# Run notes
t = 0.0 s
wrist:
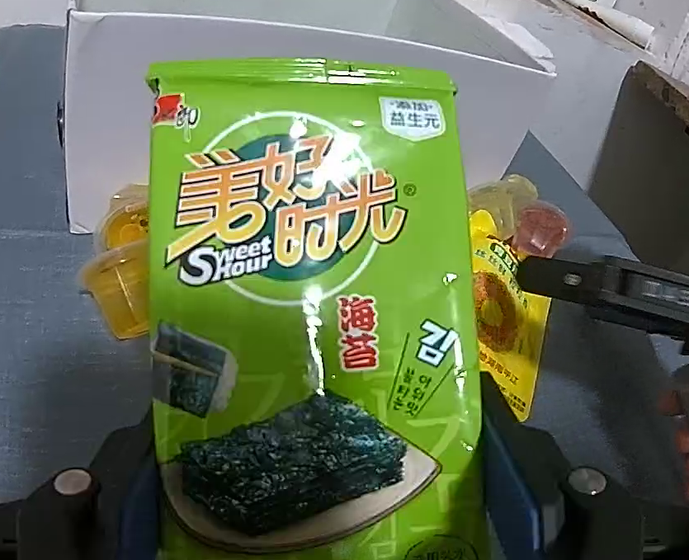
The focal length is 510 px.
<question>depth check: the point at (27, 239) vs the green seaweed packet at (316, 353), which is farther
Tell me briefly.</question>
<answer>The point at (27, 239) is further.</answer>
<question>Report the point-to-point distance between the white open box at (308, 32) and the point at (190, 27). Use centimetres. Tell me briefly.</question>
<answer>Approximately 5.2 cm.</answer>
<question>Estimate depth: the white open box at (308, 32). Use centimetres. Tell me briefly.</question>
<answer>Looks like 20.4 cm.</answer>
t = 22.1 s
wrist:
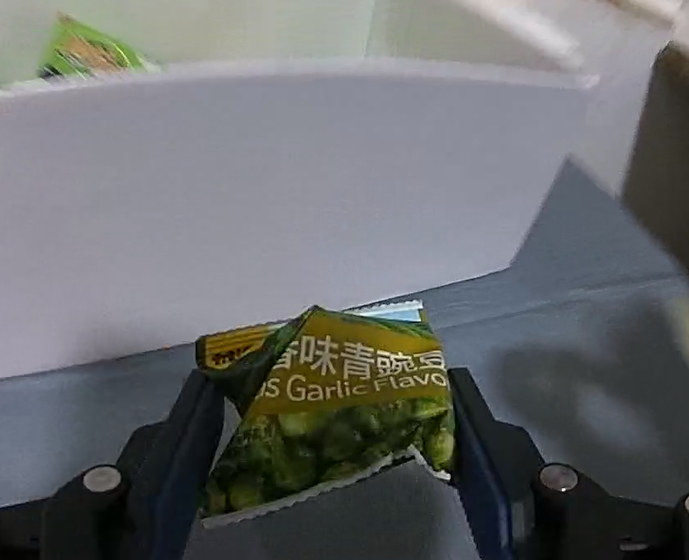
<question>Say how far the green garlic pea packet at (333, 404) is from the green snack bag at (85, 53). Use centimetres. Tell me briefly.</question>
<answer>About 23.4 cm apart.</answer>
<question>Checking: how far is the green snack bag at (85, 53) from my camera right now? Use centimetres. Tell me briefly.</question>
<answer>It's about 22.6 cm away.</answer>
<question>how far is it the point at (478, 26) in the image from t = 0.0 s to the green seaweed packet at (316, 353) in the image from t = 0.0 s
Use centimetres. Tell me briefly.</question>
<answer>That's roughly 33.9 cm.</answer>
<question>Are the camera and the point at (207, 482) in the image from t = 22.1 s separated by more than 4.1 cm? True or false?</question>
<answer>true</answer>
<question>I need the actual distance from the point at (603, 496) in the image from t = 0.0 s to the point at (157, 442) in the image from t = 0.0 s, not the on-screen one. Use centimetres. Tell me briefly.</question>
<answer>Looks like 8.1 cm.</answer>
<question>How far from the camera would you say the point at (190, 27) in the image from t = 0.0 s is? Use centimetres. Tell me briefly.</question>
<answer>I'd estimate 18.1 cm.</answer>
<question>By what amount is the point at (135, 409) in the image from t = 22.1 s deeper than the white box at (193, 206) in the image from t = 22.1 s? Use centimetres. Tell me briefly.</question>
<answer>2.4 cm farther.</answer>
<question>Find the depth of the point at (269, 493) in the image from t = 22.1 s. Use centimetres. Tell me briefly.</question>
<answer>Looks like 9.9 cm.</answer>
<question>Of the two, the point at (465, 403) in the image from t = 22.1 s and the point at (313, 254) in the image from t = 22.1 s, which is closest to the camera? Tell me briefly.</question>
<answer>The point at (465, 403) in the image from t = 22.1 s, I think.</answer>
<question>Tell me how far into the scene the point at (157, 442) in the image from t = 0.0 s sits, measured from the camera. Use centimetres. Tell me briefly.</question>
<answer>Its depth is about 8.7 cm.</answer>
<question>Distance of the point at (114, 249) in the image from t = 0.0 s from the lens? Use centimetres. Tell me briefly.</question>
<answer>20.1 cm or so.</answer>
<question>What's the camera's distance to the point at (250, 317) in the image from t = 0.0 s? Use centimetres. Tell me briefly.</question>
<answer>About 9.5 cm from the camera.</answer>
